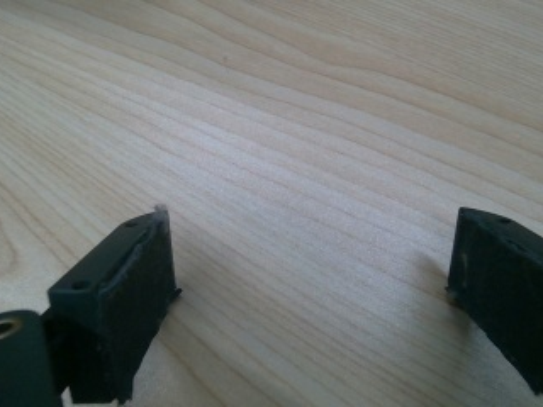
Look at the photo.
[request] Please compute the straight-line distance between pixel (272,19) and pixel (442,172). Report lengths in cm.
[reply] roughly 10.2 cm
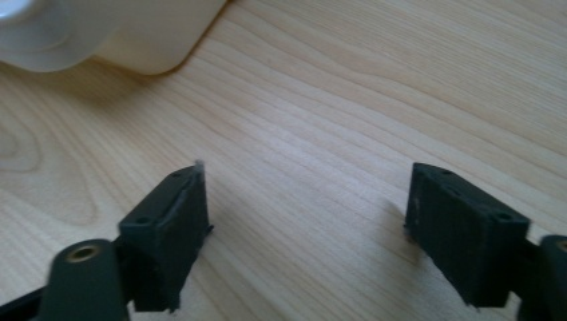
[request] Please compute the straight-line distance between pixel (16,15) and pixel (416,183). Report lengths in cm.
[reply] roughly 13.2 cm
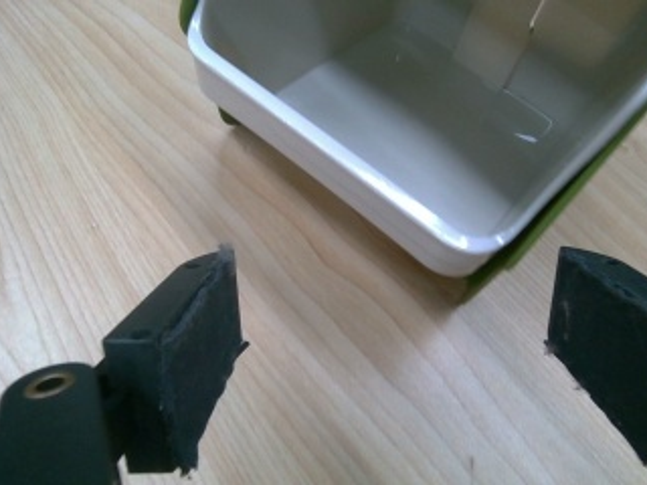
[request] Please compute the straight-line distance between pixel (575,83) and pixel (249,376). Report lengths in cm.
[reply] roughly 21.0 cm
